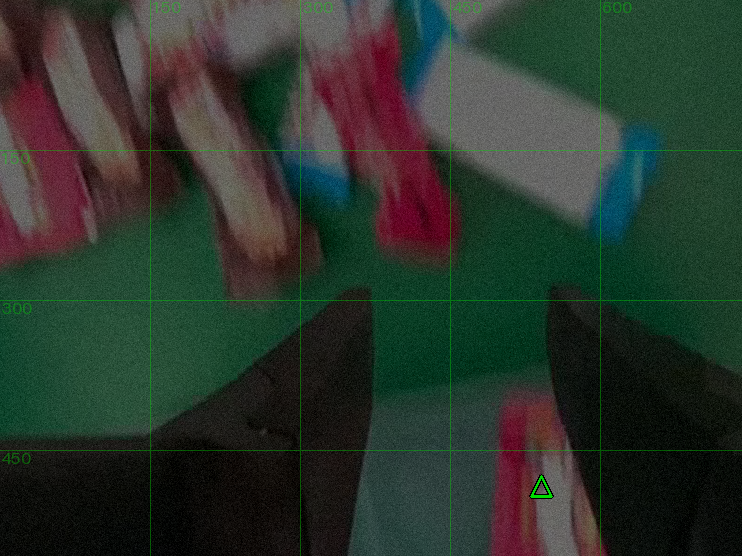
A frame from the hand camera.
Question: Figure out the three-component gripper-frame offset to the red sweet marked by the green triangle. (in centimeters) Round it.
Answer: 4 centimeters to the right; 10 centimeters down; 6 centimeters forward

